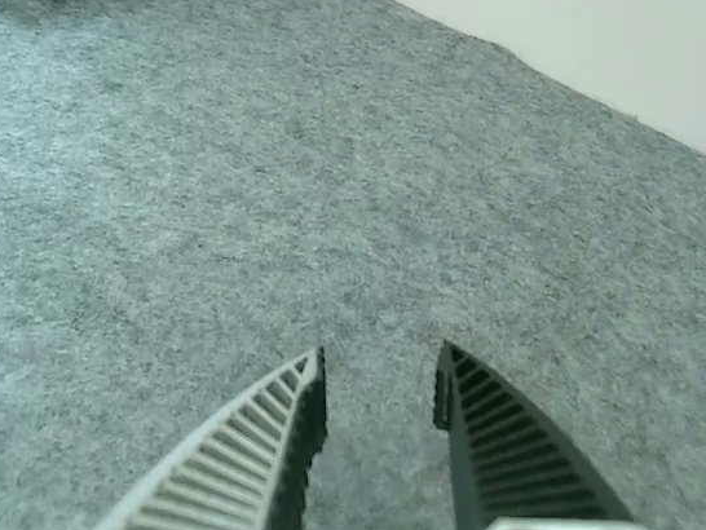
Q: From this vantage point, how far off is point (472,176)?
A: 32.3 cm
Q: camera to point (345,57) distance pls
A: 37.0 cm
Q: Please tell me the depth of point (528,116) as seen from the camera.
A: 37.9 cm
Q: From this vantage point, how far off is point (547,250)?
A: 29.9 cm
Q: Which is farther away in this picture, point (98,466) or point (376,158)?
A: point (376,158)
